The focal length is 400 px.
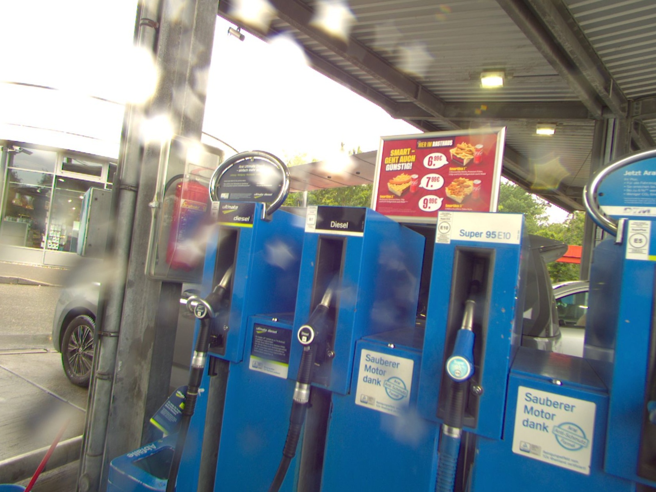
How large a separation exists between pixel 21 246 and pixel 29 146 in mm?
3143

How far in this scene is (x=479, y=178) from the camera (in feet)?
4.11

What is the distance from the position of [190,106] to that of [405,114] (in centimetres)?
110

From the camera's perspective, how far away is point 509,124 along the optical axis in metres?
1.23

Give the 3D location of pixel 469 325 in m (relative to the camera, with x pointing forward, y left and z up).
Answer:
(2.28, -0.78, -0.43)

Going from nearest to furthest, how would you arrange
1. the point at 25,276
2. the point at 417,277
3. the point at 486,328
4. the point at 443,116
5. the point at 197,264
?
1. the point at 443,116
2. the point at 417,277
3. the point at 197,264
4. the point at 486,328
5. the point at 25,276

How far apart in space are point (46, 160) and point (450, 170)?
56.8ft

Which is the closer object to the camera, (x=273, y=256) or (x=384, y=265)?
(x=384, y=265)

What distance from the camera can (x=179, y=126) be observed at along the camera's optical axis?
1973 mm

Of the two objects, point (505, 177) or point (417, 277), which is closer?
point (505, 177)

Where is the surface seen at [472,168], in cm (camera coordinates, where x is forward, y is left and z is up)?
(127, -44, 23)

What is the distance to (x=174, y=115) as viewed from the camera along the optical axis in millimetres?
2004

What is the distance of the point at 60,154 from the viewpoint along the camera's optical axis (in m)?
12.8

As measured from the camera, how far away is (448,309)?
2296 millimetres

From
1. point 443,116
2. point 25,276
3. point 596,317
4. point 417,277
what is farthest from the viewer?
point 25,276

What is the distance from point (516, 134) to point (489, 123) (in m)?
0.23

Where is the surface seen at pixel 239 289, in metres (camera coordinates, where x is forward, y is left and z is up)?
(2.84, 0.63, -0.30)

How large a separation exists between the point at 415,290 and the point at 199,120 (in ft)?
4.19

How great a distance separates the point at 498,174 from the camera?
121 centimetres

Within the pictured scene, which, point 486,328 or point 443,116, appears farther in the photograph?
point 486,328

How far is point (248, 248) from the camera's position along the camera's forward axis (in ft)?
4.70

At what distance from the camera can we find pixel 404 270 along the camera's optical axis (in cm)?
148

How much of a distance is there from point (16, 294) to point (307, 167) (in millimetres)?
8943
